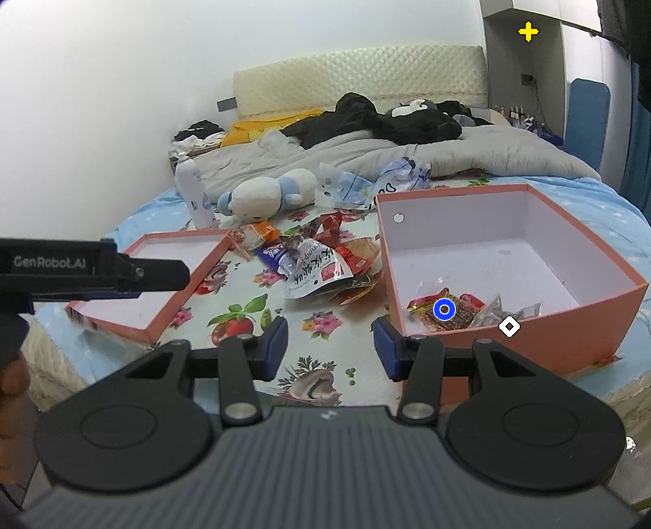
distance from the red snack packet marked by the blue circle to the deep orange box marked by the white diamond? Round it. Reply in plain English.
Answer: The distance of the red snack packet marked by the blue circle from the deep orange box marked by the white diamond is about 18 cm.
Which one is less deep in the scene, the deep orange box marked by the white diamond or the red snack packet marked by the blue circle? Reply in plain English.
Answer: In this photo, of the deep orange box marked by the white diamond and the red snack packet marked by the blue circle, the one closer to the camera is the deep orange box.
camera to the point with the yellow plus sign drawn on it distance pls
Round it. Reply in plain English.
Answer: The point with the yellow plus sign drawn on it sits 136 cm from the camera.
